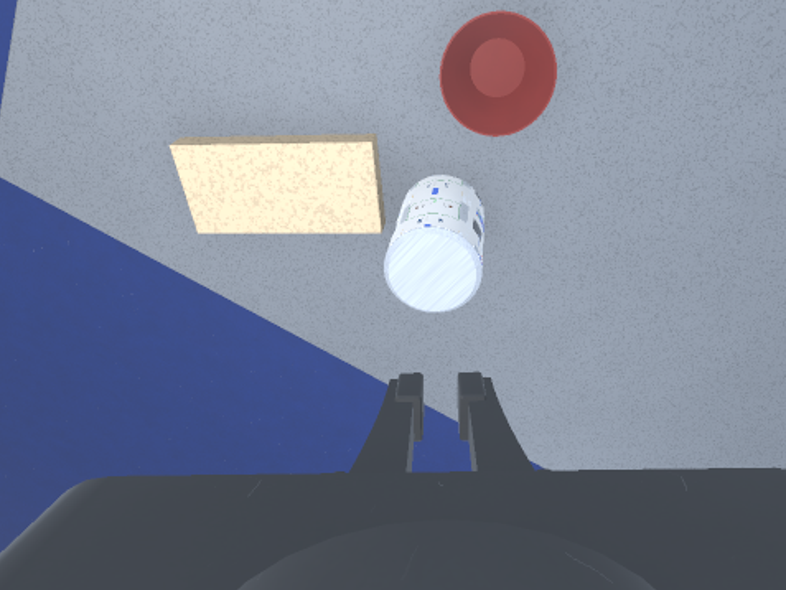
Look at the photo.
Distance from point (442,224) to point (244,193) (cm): 19.5 cm
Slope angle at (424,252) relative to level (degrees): 0°
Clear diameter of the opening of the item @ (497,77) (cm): 8.1 cm
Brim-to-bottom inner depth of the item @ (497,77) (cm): 3.1 cm
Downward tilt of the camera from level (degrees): 56°
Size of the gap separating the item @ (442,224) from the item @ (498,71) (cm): 4.9 cm
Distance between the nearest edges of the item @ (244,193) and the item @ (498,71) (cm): 7.0 cm
